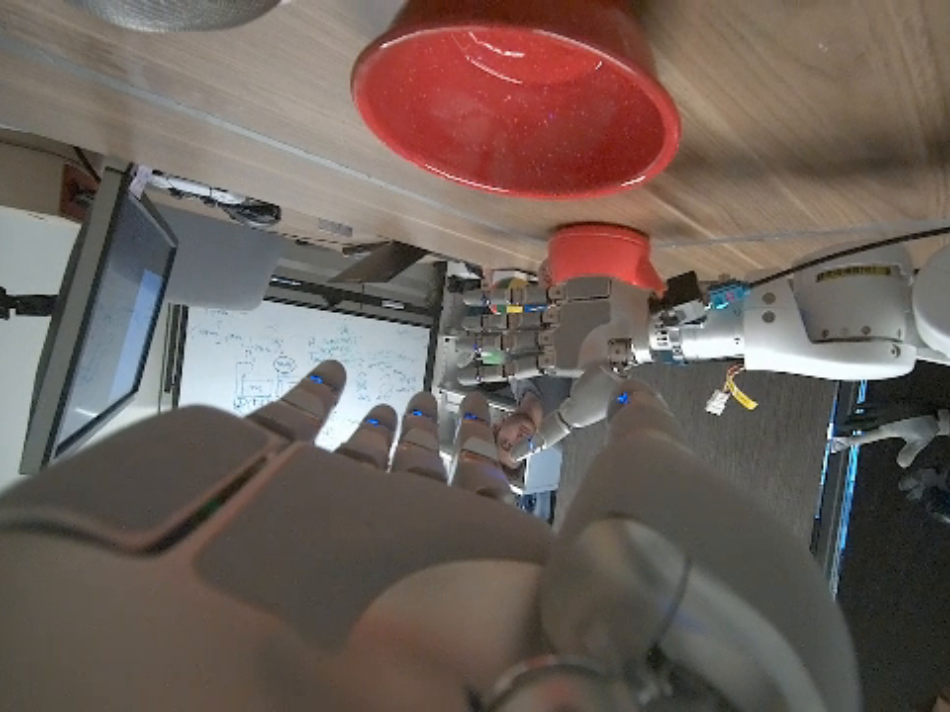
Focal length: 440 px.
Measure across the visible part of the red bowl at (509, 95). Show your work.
Actual size: about 14.6 cm
Edge pixels: (355, 99), (671, 99)
Size in pixels = 671 - 355 = 316 px
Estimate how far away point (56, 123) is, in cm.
45.7
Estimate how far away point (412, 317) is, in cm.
252.8
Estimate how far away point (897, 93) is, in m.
0.238
